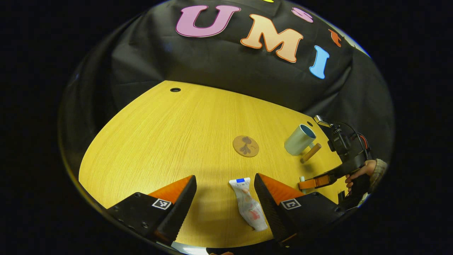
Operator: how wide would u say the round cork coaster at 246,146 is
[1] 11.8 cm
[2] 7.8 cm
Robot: [2] 7.8 cm
